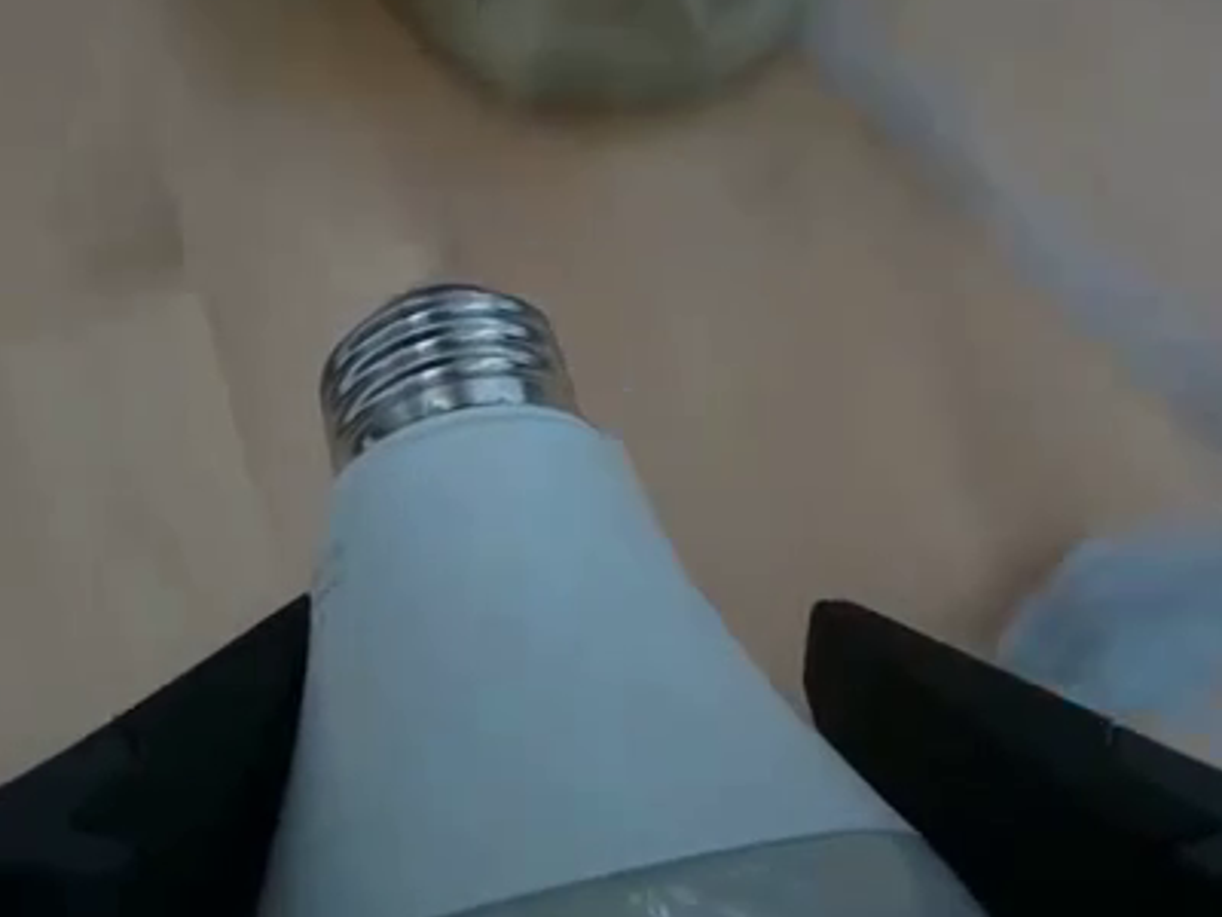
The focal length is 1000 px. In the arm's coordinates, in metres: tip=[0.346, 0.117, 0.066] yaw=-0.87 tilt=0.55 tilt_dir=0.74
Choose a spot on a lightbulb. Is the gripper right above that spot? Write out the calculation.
Lightbulb: pixel (539, 701)
Going straight down, the gripper lands at: (576, 626)
Error right in the picture ≈ -0.006 m
Error up in the picture ≈ -0.005 m
Picture right, in the arm's axes = (cos(yaw), sin(yaw)) = (cos(-0.87), sin(-0.87)) = (0.645, -0.764)
Picture up, in the arm's axes = (-sin(yaw), cos(yaw)) = (0.764, 0.645)
Move = error right * picture right + error up * picture up = -0.006 * (0.645, -0.764) + (-0.005) * (0.764, 0.645) = (-0.008, 0.001) m
Goal = tip + move = (0.346, 0.117) + (-0.008, 0.001) = (0.338, 0.118) m
Distance to move = sqrt((-0.008)^2 + 0.001^2) = 0.008 m
Lined up (within 0.02 m)? 0.008 < 0.02, so yes
